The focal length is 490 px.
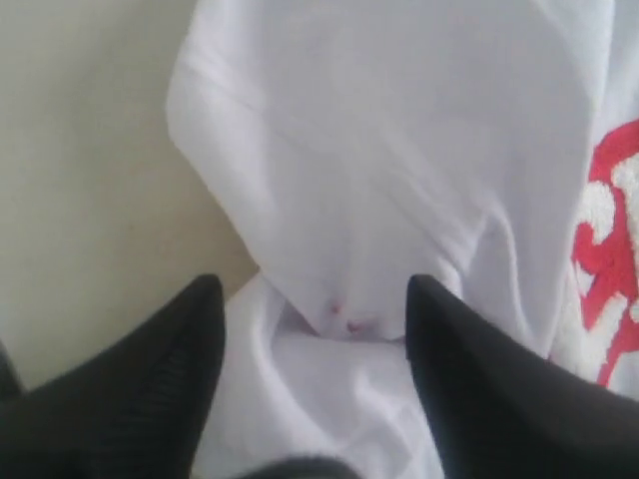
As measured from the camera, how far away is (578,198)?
6.85 inches

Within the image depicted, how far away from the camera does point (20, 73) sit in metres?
0.150

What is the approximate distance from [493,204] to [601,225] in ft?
0.155

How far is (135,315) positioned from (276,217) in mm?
56

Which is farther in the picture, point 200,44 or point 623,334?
point 623,334

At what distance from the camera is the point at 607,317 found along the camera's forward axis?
187 mm

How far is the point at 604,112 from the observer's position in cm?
17.5

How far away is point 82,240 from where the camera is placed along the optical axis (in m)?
0.156

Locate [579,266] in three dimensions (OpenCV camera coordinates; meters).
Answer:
(0.097, 0.018, 0.183)

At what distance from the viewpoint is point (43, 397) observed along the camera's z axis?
0.076 metres

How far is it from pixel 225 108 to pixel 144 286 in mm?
63

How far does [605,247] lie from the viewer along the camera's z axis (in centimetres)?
18.4

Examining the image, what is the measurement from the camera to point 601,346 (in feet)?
0.616

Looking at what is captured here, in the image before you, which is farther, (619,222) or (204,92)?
(619,222)

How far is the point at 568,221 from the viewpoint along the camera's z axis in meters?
0.173

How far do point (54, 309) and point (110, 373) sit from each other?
0.284 feet

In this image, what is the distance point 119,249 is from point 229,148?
1.90 inches

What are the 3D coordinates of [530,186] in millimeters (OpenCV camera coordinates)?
(74, -11, 170)

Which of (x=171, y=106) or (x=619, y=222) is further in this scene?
(x=619, y=222)

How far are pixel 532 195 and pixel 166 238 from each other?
0.125m

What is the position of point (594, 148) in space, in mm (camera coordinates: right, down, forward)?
(99, -25, 177)
